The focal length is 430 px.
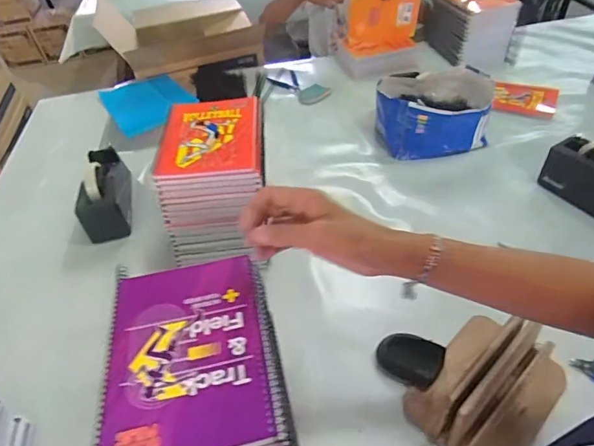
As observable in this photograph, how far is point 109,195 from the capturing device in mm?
788

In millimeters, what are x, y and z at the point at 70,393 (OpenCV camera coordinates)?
(-346, 259, 673)

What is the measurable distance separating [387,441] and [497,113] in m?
0.753

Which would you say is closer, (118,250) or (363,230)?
(363,230)

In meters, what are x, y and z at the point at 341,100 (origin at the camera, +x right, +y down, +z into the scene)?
(0.116, -0.319, 1.090)

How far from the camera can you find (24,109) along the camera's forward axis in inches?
54.99

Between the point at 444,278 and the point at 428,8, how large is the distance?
1.033 m

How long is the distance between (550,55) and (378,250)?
1.063 metres

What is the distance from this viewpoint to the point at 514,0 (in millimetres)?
1014

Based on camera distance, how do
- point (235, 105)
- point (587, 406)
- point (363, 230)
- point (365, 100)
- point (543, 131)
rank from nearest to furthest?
point (363, 230)
point (587, 406)
point (235, 105)
point (543, 131)
point (365, 100)

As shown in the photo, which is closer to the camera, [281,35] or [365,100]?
[365,100]

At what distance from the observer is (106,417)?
38.6 cm

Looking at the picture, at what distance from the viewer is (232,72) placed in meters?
1.191

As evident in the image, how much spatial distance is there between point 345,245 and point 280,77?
909 millimetres

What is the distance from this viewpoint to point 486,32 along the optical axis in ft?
3.570

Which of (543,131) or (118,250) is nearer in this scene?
(118,250)

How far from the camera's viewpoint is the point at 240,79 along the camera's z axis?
1.183 m

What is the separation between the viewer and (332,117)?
103.8 centimetres

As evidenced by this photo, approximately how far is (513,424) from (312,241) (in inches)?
13.40

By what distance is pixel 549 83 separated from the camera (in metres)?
1.056

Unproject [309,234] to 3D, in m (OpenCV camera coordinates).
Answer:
(0.011, 0.009, 0.382)

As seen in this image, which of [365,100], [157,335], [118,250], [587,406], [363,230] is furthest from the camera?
[365,100]

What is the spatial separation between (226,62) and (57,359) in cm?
93.1
